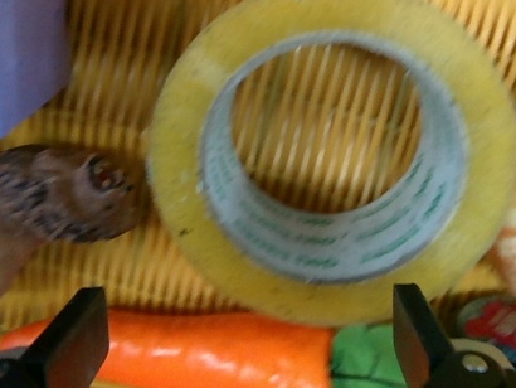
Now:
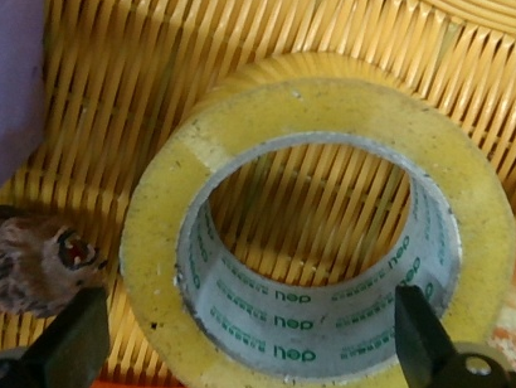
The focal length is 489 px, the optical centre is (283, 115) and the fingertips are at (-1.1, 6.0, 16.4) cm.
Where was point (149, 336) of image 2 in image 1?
[178, 245]
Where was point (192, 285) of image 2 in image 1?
[216, 194]
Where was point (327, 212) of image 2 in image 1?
[340, 140]
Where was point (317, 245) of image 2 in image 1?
[332, 174]
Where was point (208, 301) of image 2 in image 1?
[232, 214]
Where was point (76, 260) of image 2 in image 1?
[105, 183]
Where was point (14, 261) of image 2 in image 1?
[49, 187]
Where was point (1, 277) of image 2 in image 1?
[38, 203]
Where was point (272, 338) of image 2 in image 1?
[295, 250]
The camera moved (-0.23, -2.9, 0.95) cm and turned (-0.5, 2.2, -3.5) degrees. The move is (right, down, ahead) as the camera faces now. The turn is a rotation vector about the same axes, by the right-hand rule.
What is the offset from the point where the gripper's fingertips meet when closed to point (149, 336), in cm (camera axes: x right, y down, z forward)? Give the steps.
In image 1: (178, 245)
Lens distortion: small
Corrected for the turn = (178, 245) rotated by (0.5, -2.2, 3.5) degrees = (151, 234)
Shift in y = 234 - 336 = -102 px
Pixels from centre = 234 - 115 = 119 px
Depth = (focal length × move down - pixels from centre × move ahead) / shift = (489 × (-2.9) - 119 × 0.95) / (-102) = (-1418.1 - 113.05) / (-102) = -1531.15 / (-102) = 15.0 cm
Right of the camera ≈ -4.2 cm
Down from the camera ≈ 6.9 cm
From the fingertips = (right, down, depth) - fingertips = (-4.2, 6.9, 15.0) - (-1.1, 6.0, 16.4) = (-3.1, 0.9, -1.4) cm
Between the fingers? maybe
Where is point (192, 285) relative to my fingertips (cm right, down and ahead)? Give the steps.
In image 1: (216, 194)
Lens distortion: small
Corrected for the turn = (216, 194) rotated by (0.5, -2.2, 3.5) degrees = (192, 185)
Shift in y = 185 - 285 = -100 px
Pixels from centre = 185 - 115 = 70 px
Depth = (focal length × move down - pixels from centre × move ahead) / shift = (489 × (-2.9) - 70 × 0.95) / (-100) = (-1418.1 - 66.5) / (-100) = -1484.6 / (-100) = 14.8 cm
Right of the camera = (x - centre x) × depth / focal length = (192 - 283) × 14.8 / 489 = -2.8 cm
Down from the camera = (y - centre y) × depth / focal length = (285 - 115) × 14.8 / 489 = 5.1 cm
From the fingertips = (right, down, depth) - fingertips = (-2.8, 5.1, 14.8) - (-1.1, 6.0, 16.4) = (-1.7, -0.9, -1.6) cm
Between the fingers? yes
